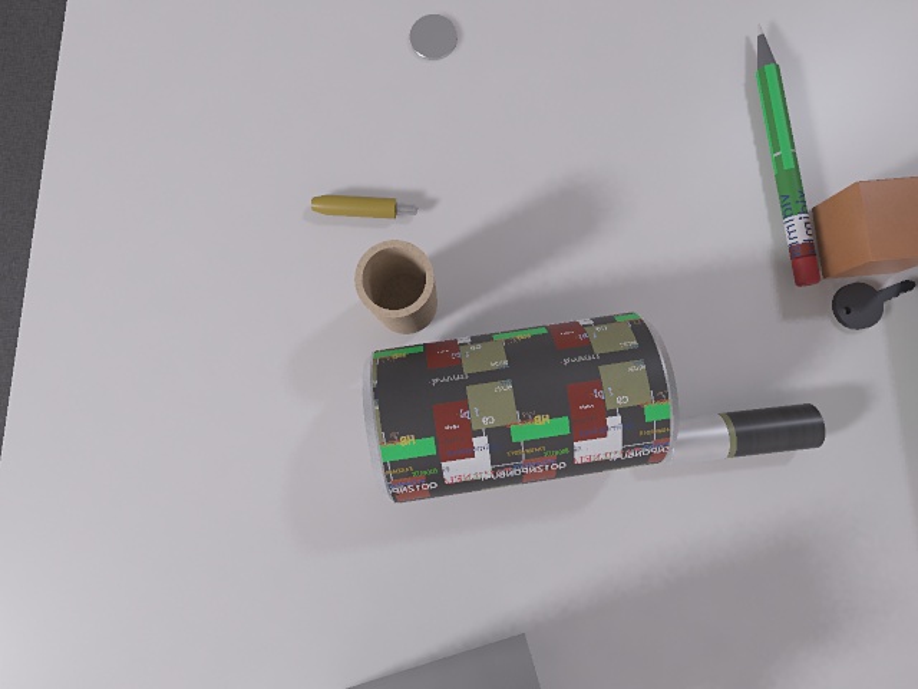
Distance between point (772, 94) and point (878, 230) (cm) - 9 cm
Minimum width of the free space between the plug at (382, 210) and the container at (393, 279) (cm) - 3 cm
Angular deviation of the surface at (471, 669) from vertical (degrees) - 0°
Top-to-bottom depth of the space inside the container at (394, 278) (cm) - 5 cm
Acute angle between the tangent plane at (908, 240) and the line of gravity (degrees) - 90°
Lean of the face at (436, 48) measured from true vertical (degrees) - 90°
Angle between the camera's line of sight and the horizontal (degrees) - 83°
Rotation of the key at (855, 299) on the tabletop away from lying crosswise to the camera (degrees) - 41°
